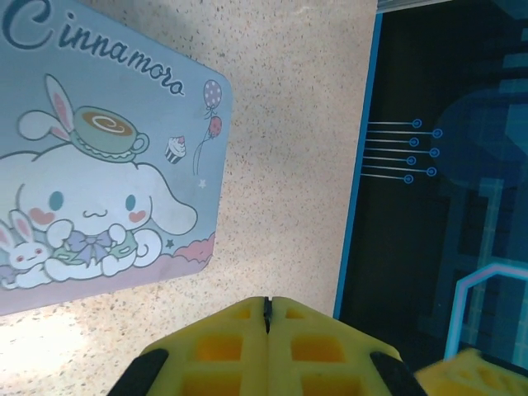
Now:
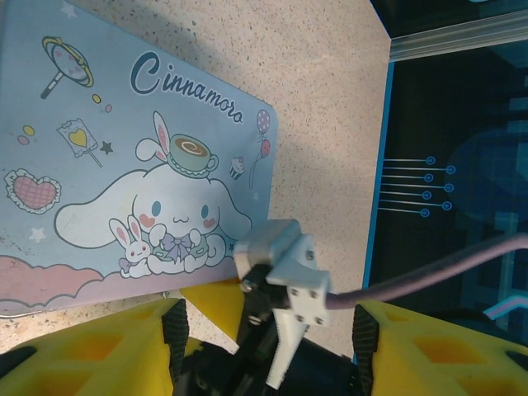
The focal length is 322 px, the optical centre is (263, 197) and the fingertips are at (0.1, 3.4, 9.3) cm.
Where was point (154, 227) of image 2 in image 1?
[54, 224]
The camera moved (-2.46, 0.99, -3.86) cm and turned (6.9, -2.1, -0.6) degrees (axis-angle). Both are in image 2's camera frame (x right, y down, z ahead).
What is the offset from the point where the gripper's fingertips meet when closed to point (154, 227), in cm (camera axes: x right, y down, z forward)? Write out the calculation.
In image 1: (54, 224)
Lens distortion: small
Corrected for the turn = (54, 224) rotated by (-6.9, 2.1, 0.6) degrees = (67, 260)
Shift in x = 67 − 154 = -87 px
Pixels from centre = 67 − 263 = -196 px
Depth = (focal length × move right − pixels from centre × move ahead) / shift = (322 × (-2.46) − (-196) × (-3.86)) / (-87) = (-792.12 − 756.56) / (-87) = -1548.68 / (-87) = 17.8 cm
Right of the camera = (x − centre x) × depth / focal length = (154 − 263) × 17.8 / 322 = -6.0 cm
Down from the camera = (y − centre y) × depth / focal length = (227 − 197) × 17.8 / 322 = 1.7 cm
From the fingertips = (right, down, depth) − fingertips = (-6.0, 1.7, 17.8) − (0.1, 3.4, 9.3) = (-6.1, -1.7, 8.5) cm
Between the fingers? no
